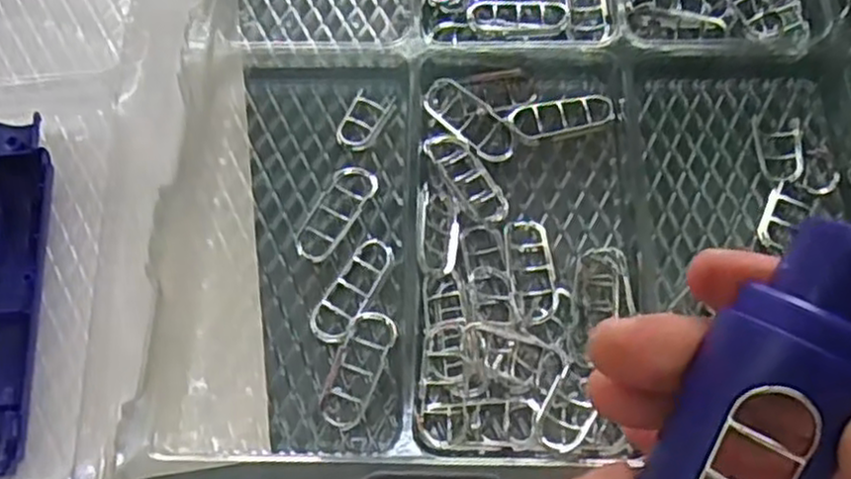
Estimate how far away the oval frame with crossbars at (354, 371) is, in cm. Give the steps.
Edge pixels: (381, 313), (332, 426)
True size ≈ 5.5 cm
Apparent size = √((381 − 332)² + (426 − 313)²) = 123 px
Focal length ≈ 740 px
Distance from the camera = focal length × true size ÷ apparent size = 740 × 5.5 ÷ 123 = 33.1 cm
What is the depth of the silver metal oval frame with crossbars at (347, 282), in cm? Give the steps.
Edge pixels: (387, 245), (317, 338)
True size ≈ 5.4 cm
Apparent size = √((387 − 317)² + (338 − 245)²) = 116 px
Distance from the camera = focal length × true size ÷ apparent size = 740 × 5.4 ÷ 116 = 34.4 cm
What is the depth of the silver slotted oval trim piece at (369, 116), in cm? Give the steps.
Edge pixels: (386, 97), (354, 151)
True size ≈ 3.2 cm
Apparent size = √((386 − 354)² + (151 − 97)²) = 63 px
Distance from the camera = focal length × true size ÷ apparent size = 740 × 3.2 ÷ 63 = 37.6 cm
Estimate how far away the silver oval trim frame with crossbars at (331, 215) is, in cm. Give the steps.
Edge pixels: (365, 169), (306, 259)
True size ≈ 5.2 cm
Apparent size = √((365 − 306)² + (259 − 169)²) = 108 px
Distance from the camera = focal length × true size ÷ apparent size = 740 × 5.2 ÷ 108 = 35.6 cm
